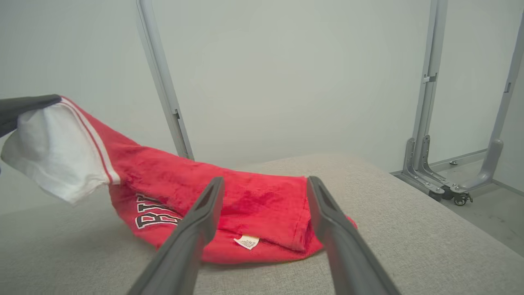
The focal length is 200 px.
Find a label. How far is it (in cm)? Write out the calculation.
Pixel: (248, 242)
Opposite edges: (234, 239), (257, 244)
Size in pixels = sqrt((257 - 234)^2 + (244 - 239)^2) = 24 px
True size ≈ 3.0 cm
Depth = focal length * true size / size in pixels = 200 * 3.0 / 24 = 25.0 cm
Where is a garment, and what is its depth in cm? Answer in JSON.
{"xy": [71, 154], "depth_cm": 24.0}
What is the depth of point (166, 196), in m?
0.277
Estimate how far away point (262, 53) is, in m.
0.693
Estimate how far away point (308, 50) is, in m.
0.709
